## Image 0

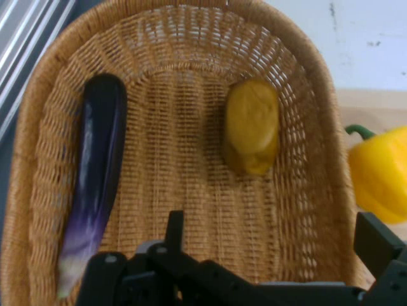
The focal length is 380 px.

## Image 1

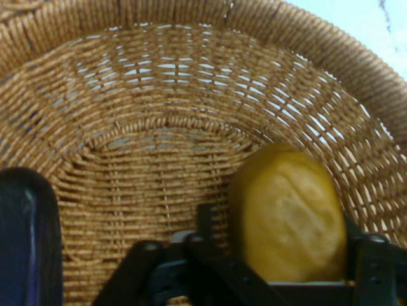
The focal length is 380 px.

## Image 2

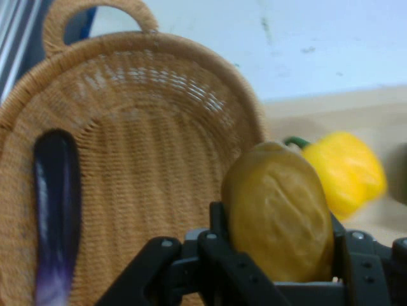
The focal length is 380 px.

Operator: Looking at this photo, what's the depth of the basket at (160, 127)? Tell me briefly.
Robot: Around 41.6 cm.
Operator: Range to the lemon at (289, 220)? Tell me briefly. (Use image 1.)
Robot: Approximately 16.8 cm.
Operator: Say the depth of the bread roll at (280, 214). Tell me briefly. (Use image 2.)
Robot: 14.1 cm or so.
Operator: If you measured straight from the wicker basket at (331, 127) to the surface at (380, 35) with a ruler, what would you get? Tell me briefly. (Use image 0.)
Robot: 18.3 cm
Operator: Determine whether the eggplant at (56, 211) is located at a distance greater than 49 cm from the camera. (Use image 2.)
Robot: Nope.
